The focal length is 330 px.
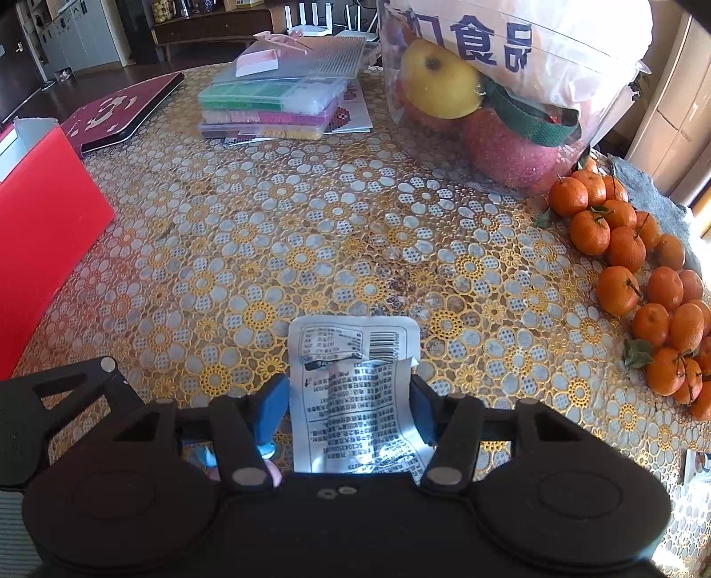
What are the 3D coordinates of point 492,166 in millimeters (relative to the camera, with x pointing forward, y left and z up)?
(224, -111, 106)

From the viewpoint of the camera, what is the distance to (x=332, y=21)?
121.0cm

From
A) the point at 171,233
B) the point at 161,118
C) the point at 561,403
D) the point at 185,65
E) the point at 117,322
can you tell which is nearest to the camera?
the point at 561,403

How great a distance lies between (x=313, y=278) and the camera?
0.20 meters

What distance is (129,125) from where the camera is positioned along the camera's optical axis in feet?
0.96

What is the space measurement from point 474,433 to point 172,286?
0.665ft

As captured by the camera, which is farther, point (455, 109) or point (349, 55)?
point (349, 55)

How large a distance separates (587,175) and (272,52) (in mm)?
323

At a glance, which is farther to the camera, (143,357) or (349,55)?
(349,55)

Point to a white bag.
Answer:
(570, 48)

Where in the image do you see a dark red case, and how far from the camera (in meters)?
[120,111], 0.312 meters

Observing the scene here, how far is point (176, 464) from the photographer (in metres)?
0.05

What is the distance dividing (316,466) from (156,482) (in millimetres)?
90

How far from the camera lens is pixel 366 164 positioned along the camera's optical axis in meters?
0.25

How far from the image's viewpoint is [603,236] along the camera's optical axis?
189 mm

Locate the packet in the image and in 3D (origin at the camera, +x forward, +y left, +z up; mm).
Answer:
(356, 400), at (137, -3, -41)

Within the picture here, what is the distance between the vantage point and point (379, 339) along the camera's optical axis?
0.519 feet

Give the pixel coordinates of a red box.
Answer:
(40,231)

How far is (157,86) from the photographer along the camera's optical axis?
1.095 feet

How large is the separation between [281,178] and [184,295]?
0.12m

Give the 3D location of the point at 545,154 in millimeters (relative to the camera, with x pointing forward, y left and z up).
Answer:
(192, -142, 108)
